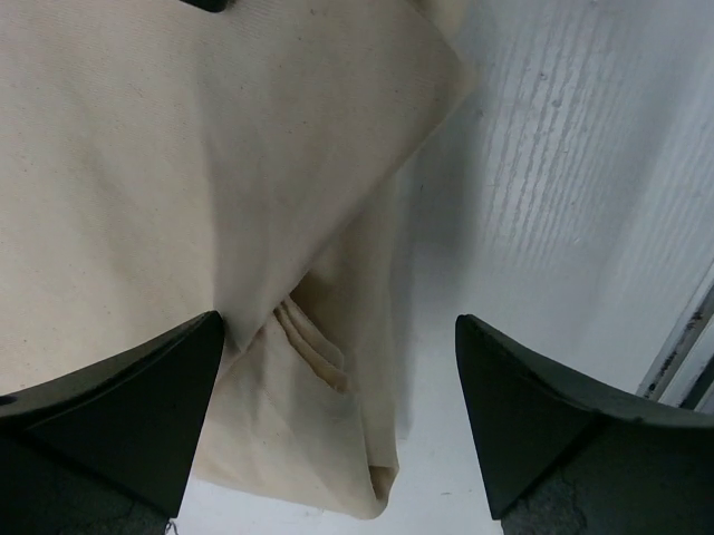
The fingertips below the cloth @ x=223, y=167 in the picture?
yes
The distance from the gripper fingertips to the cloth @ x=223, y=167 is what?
6.3 centimeters
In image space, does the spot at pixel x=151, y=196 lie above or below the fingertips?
above
